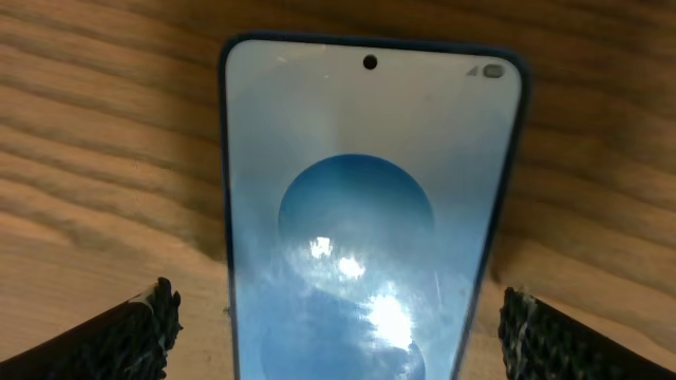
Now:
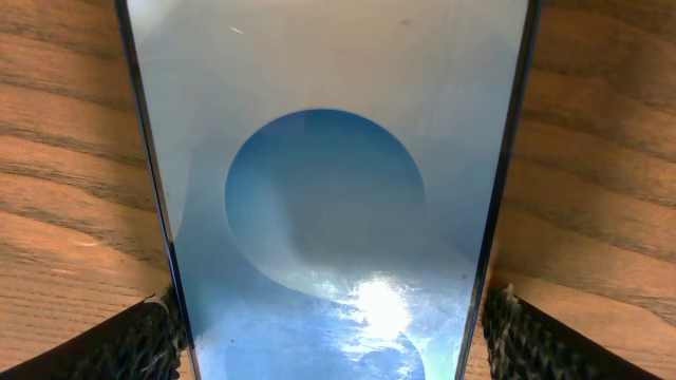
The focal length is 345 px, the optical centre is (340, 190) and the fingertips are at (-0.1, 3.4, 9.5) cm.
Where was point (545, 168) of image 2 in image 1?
[549, 205]
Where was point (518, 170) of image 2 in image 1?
[524, 205]
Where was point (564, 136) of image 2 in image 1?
[566, 181]
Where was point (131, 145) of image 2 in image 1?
[206, 165]
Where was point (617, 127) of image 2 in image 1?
[610, 176]
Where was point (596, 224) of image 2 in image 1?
[592, 253]
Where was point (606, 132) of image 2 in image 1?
[601, 180]
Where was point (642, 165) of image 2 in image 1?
[632, 207]
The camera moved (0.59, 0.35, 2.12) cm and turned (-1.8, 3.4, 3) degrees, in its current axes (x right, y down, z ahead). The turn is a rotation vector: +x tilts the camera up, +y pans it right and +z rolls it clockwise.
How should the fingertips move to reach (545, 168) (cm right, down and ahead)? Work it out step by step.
In image 1: (549, 205)
Lens distortion: small
With the camera's turn undone = (549, 205) rotated by (1.8, -3.4, -3) degrees = (522, 184)
Disparity in x = 522 - 545 = -23 px
Pixels from centre = 522 - 340 = 182 px
Depth = (focal length * move right - pixels from centre * move ahead) / disparity = (345 * 0.59 - 182 * 2.12) / (-23) = (203.55 - 385.84) / (-23) = -182.29 / (-23) = 7.9 cm
Right of the camera = (x - centre x) * depth / focal length = (545 - 340) * 7.9 / 345 = 4.7 cm
Down from the camera = (y - centre y) * depth / focal length = (168 - 190) * 7.9 / 345 = -0.5 cm
From the fingertips = (right, down, depth) - fingertips = (4.7, -0.5, 7.9) - (-0.1, 3.4, 9.5) = (4.8, -3.9, -1.6) cm
Between the fingers? no
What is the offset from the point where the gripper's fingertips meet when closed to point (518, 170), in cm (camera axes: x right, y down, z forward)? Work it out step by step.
In image 1: (524, 205)
Lens distortion: small
With the camera's turn undone = (524, 205) rotated by (1.8, -3.4, -3) degrees = (499, 185)
Disparity in x = 499 - 518 = -19 px
Pixels from centre = 499 - 340 = 159 px
Depth = (focal length * move right - pixels from centre * move ahead) / disparity = (345 * 0.59 - 159 * 2.12) / (-19) = (203.55 - 337.08) / (-19) = -133.53 / (-19) = 7.0 cm
Right of the camera = (x - centre x) * depth / focal length = (518 - 340) * 7.0 / 345 = 3.6 cm
Down from the camera = (y - centre y) * depth / focal length = (170 - 190) * 7.0 / 345 = -0.4 cm
From the fingertips = (right, down, depth) - fingertips = (3.6, -0.4, 7.0) - (-0.1, 3.4, 9.5) = (3.7, -3.8, -2.5) cm
Between the fingers? no
